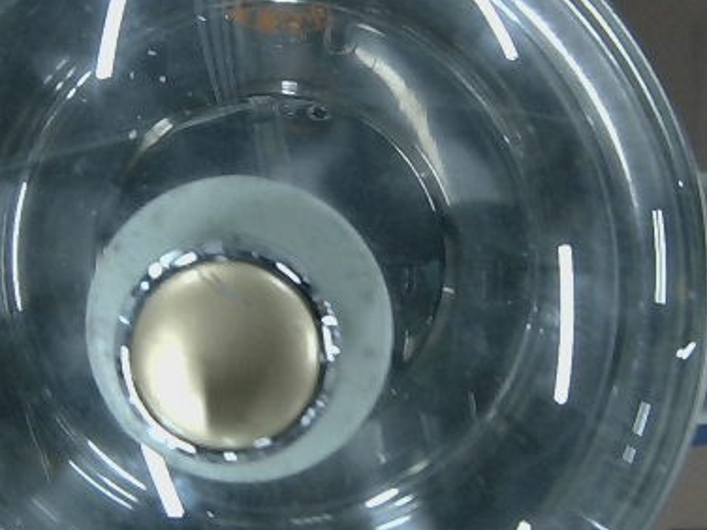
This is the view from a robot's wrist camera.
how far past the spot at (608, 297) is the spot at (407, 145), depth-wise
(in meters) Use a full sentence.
Relative to the camera, the spot at (407, 145) is deeper than the spot at (608, 297) by 0.053 m.
